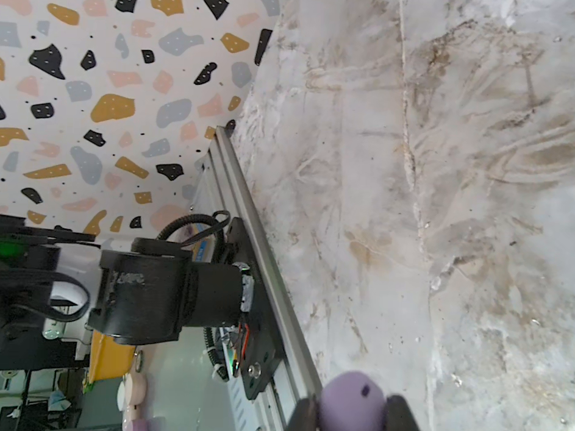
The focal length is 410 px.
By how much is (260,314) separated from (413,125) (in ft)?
0.794

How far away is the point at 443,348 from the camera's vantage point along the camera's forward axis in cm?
23.7

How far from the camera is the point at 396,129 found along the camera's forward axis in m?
0.303

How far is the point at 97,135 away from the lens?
0.666 m

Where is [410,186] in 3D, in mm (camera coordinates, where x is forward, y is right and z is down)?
(281, 88, -20)

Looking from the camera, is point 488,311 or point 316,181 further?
point 316,181

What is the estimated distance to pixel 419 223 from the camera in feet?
0.876

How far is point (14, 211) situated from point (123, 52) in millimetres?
293

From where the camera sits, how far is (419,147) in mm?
277

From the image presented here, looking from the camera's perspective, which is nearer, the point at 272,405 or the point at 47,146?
the point at 272,405

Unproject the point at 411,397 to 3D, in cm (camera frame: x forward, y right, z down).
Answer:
(25.3, 7.9, 10.5)

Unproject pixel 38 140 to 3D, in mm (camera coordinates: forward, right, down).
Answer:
(651, -351, -105)

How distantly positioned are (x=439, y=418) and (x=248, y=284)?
25.6 cm

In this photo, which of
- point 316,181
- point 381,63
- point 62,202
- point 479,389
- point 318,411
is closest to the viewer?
point 318,411

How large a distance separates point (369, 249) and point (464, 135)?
10.9cm

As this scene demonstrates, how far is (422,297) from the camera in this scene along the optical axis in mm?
257

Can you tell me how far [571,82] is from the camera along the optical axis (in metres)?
0.186

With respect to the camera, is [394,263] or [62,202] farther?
[62,202]

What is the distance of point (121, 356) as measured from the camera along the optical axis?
34.91 inches

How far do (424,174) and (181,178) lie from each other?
54.3 cm

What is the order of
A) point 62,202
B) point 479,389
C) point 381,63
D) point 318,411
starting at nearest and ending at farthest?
point 318,411, point 479,389, point 381,63, point 62,202

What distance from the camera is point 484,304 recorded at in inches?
8.47

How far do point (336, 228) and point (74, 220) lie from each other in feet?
1.789
